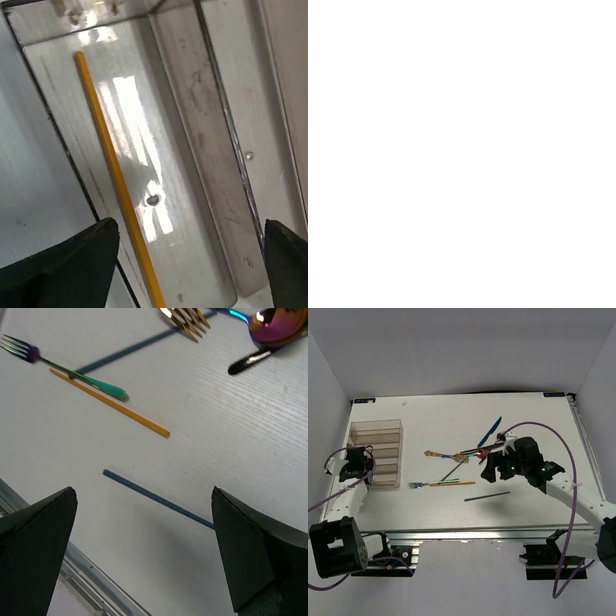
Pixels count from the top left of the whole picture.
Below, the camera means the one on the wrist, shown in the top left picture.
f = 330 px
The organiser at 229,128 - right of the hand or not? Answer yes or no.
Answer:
Yes.
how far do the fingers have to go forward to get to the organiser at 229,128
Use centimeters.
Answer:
Around 5.0 centimeters.
